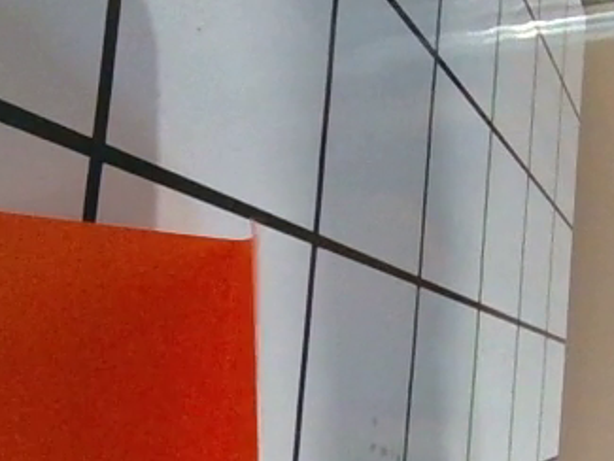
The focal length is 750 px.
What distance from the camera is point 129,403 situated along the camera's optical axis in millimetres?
152

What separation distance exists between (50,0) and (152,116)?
35mm

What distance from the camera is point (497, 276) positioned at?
1.466ft

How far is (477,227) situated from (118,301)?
28.4 centimetres

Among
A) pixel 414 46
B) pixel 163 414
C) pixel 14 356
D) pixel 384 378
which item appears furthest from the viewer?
pixel 414 46

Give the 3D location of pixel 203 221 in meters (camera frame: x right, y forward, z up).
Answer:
(-0.026, 0.183, 0.002)

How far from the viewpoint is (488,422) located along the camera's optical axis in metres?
0.435

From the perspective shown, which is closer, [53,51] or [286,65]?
[53,51]

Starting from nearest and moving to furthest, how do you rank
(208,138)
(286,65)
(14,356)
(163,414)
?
(14,356), (163,414), (208,138), (286,65)

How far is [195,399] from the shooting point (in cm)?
16.8

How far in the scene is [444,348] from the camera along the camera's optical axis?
359mm

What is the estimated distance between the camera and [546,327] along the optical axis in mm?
590

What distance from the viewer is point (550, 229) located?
588 mm

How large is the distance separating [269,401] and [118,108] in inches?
3.88

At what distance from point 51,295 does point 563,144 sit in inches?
22.38

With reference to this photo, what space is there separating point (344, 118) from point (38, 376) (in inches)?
6.04

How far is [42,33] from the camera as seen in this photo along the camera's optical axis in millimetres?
139

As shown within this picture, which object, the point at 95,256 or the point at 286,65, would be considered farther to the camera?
the point at 286,65

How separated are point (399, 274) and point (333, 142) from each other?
77 mm

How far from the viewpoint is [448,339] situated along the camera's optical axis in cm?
36.2

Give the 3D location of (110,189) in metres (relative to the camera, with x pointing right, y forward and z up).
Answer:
(-0.041, 0.154, 0.008)

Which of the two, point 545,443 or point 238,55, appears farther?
point 545,443

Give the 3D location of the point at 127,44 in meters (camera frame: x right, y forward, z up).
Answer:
(-0.038, 0.160, 0.039)
